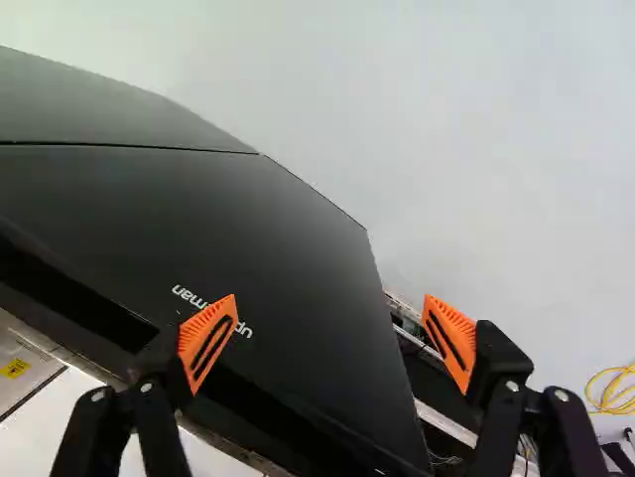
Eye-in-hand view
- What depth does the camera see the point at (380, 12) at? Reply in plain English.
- Close to 68.6 cm.
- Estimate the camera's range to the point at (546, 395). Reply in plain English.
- The point at (546, 395) sits about 10.2 cm away.
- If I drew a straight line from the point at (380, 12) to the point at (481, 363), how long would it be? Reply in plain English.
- Looks like 95.1 cm.
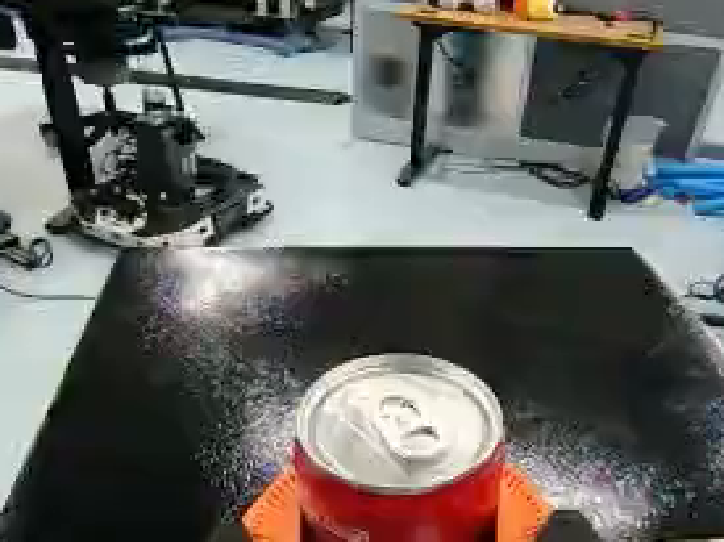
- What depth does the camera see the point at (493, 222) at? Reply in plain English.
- Close to 268.8 cm.
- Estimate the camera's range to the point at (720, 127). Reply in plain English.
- The point at (720, 127) sits about 303.9 cm away.
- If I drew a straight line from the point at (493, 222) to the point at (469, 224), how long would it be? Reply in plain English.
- Looks like 11.4 cm.
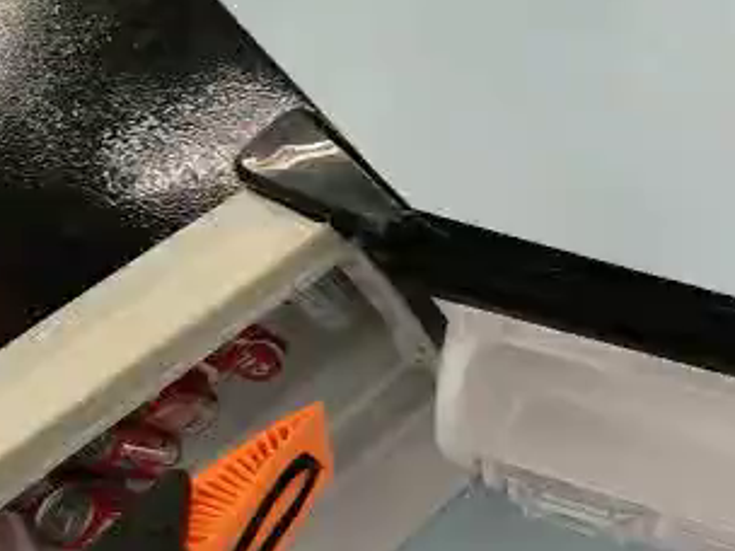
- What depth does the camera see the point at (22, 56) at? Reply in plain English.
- Close to 42.3 cm.
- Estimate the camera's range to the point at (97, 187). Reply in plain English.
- The point at (97, 187) sits about 35.6 cm away.
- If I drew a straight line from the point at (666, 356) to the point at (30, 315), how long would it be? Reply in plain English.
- Looks like 30.4 cm.
